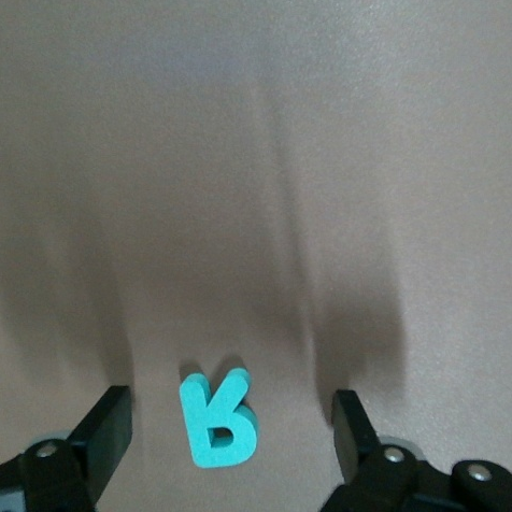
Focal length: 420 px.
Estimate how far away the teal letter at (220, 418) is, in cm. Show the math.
Physical size: about 2.5 cm
Edge pixels: (185, 424), (253, 413)
Apparent size = sqrt((253 - 185)^2 + (424 - 413)^2) = 69 px
Distance = focal length * physical size / apparent size = 420 * 2.5 / 69 = 15.2 cm
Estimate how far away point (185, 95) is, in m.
0.14
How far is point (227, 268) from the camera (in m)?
0.15
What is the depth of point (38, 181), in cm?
15.2
